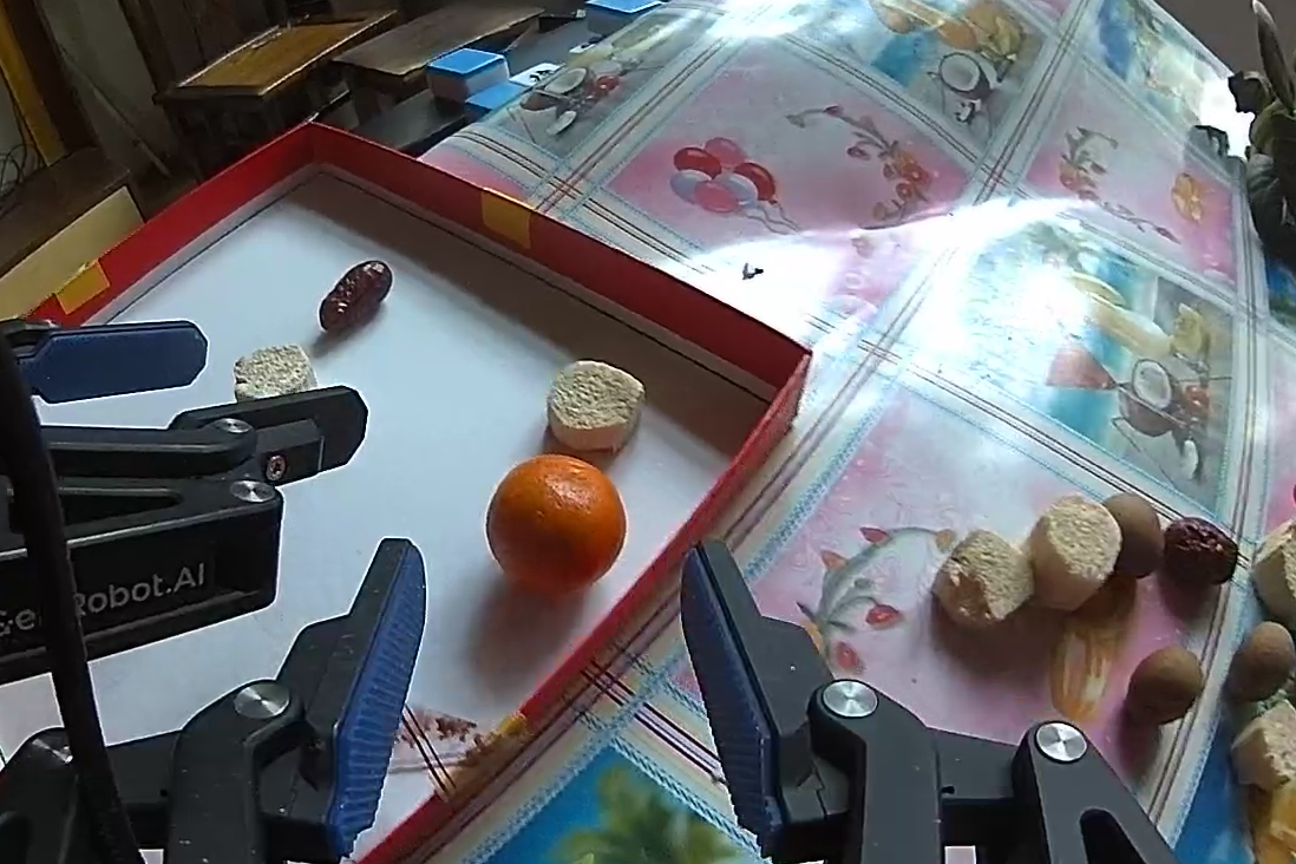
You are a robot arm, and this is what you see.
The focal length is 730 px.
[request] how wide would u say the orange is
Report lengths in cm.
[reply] about 3.2 cm
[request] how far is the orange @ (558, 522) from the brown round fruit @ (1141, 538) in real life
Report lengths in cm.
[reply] about 16.4 cm
